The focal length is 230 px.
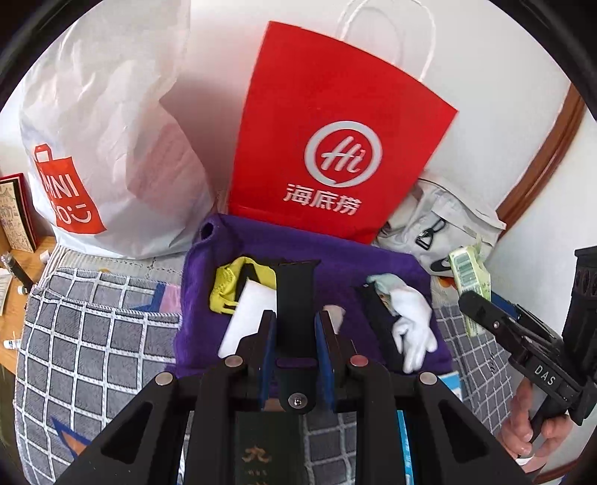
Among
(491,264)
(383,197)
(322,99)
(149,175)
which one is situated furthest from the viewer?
(491,264)

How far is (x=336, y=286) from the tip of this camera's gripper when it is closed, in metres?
0.188

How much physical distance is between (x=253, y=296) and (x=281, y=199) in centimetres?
12.8

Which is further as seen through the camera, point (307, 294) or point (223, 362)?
point (307, 294)

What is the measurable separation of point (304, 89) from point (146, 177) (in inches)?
6.14

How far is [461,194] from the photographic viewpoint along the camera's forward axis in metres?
0.296

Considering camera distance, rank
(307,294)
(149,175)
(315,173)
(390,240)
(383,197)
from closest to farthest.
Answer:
(307,294)
(149,175)
(315,173)
(383,197)
(390,240)

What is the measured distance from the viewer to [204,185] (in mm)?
247

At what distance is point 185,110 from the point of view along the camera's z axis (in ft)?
0.812

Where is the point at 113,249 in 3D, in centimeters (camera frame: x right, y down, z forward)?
(-20.3, -1.1, 19.8)

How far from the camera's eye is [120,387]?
5.99 inches

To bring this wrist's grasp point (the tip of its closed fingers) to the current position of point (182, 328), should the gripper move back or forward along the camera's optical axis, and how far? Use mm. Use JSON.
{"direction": "forward", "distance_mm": 57}

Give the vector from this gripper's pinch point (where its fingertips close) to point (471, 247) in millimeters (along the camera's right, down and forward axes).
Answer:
(146, -45, 18)

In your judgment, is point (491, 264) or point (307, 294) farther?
point (491, 264)

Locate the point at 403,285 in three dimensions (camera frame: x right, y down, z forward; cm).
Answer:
(14.8, 3.5, 28.6)

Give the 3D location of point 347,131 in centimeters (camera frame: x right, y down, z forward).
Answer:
(5.3, -12.9, 20.3)

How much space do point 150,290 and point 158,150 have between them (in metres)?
0.155

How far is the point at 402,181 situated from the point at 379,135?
0.251 feet

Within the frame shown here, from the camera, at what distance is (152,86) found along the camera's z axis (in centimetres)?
9.9

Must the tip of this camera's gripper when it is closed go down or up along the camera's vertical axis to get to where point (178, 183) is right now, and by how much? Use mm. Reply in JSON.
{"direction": "up", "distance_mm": 110}

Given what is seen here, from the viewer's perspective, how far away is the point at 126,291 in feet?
0.688

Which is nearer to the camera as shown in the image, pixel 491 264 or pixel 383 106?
pixel 383 106

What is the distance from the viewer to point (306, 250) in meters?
0.315

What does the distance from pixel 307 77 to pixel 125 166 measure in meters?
0.166

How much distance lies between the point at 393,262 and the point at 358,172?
0.175m

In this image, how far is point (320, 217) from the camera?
0.979ft

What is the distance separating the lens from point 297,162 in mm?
232
